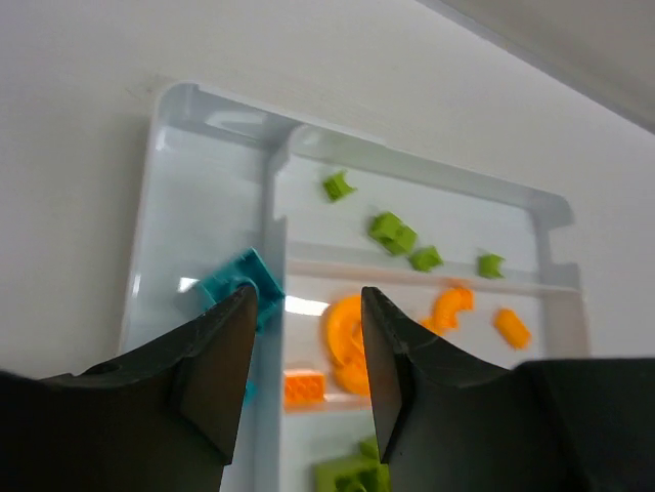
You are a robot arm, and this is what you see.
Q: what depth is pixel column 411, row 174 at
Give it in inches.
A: Roughly 12 in.
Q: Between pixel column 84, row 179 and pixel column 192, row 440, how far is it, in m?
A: About 0.18 m, straight-line.
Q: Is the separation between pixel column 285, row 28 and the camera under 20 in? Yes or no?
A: yes
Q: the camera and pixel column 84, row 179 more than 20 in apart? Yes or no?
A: no
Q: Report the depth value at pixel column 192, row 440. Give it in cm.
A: 8 cm, roughly.
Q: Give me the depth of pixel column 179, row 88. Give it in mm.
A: 200 mm, roughly.
